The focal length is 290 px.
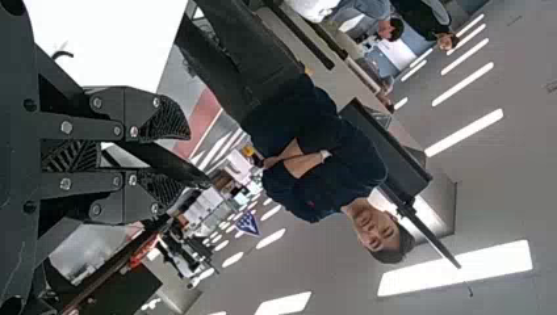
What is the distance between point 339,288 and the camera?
3187 millimetres

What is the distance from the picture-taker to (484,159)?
3128mm

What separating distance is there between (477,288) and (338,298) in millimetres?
1475

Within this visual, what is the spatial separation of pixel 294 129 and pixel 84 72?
740 mm

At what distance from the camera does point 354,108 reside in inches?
70.11

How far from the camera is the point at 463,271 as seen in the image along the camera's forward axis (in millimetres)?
2122

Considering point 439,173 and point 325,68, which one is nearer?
point 325,68

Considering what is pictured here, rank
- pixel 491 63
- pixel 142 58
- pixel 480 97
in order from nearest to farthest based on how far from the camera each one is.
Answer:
1. pixel 142 58
2. pixel 480 97
3. pixel 491 63

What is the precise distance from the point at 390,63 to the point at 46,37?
1063.5cm

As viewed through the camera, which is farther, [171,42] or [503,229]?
[503,229]

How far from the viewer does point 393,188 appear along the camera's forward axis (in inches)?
70.57

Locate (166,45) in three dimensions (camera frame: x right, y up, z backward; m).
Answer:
(-0.240, 0.238, -0.605)

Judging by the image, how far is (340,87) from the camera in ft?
8.349

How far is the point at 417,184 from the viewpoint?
1.784m

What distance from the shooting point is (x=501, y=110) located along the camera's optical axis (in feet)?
12.234

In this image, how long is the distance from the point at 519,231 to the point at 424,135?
325.1cm

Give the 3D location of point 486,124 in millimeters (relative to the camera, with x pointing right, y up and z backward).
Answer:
(2766, 430, -3754)

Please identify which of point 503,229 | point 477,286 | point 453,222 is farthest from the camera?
point 453,222

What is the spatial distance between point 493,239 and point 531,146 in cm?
121.8

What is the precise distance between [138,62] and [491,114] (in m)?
4.554

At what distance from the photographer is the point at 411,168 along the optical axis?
5.807ft

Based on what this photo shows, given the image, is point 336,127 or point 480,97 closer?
point 336,127

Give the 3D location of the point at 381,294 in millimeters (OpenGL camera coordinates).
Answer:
(942, -1269, -2589)
